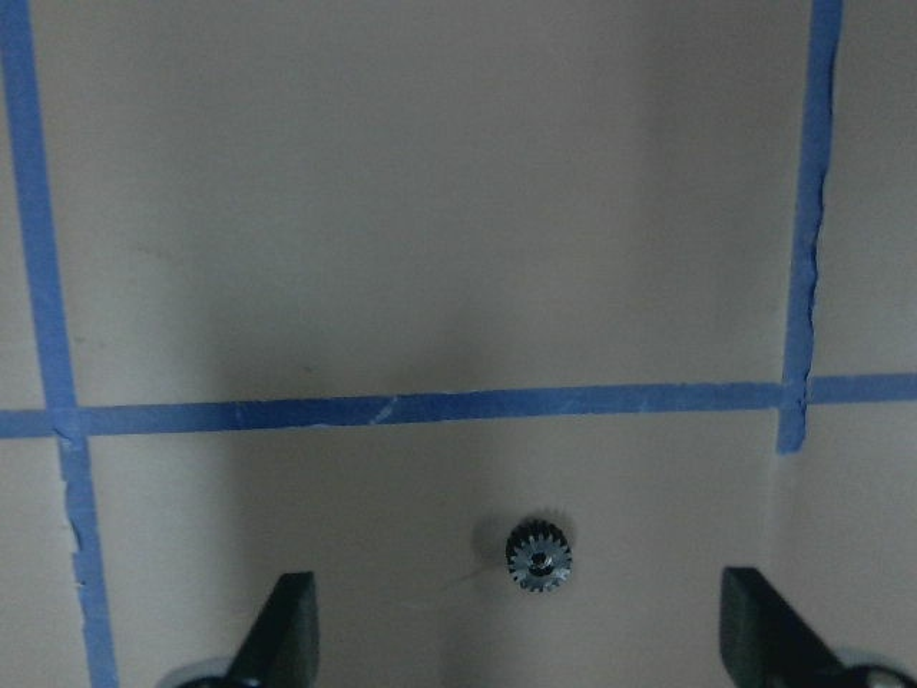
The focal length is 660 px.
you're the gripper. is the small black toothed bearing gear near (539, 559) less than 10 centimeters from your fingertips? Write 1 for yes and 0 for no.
1
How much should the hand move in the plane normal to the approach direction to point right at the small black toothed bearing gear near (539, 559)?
1.4 centimeters to the right and 2.4 centimeters down
